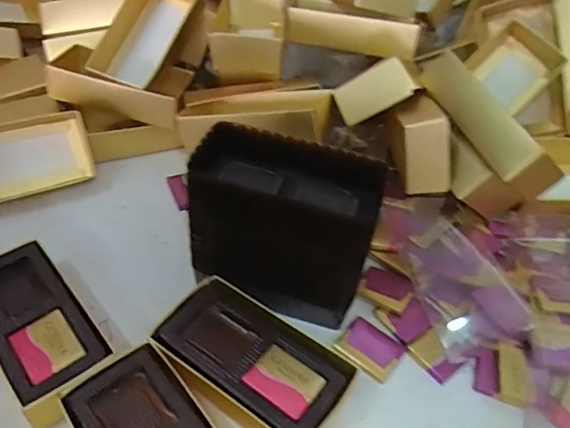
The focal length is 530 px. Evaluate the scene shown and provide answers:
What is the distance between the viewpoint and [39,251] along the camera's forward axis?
1.158 feet

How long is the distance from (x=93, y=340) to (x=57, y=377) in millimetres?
30

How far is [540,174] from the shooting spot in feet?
1.23

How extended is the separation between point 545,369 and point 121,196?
0.34m

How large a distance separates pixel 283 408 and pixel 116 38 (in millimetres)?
347

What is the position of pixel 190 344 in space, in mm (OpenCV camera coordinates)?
(-57, 79, 318)

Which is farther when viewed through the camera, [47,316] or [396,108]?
[396,108]

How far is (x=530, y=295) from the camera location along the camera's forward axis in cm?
38.1

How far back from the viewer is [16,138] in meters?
0.43

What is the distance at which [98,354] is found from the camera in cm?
30.8

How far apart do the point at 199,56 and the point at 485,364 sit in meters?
0.37

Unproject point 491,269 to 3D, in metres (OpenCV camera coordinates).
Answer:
(0.153, 0.041, 0.389)

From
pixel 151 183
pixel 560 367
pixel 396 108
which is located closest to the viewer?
pixel 560 367

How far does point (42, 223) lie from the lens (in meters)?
0.42

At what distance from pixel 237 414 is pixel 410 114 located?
0.24 m

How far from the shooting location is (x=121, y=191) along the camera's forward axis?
1.477 ft

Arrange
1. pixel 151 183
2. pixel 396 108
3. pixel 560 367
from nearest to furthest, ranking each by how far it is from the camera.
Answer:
pixel 560 367 < pixel 396 108 < pixel 151 183

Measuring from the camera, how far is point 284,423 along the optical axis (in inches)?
11.32

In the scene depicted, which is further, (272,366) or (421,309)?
(421,309)

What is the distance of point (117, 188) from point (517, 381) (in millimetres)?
340

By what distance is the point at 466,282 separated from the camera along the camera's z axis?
38.7 centimetres

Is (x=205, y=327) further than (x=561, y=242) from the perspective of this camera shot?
No

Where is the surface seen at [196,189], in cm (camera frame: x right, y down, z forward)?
(-5.3, -1.5, 31.2)
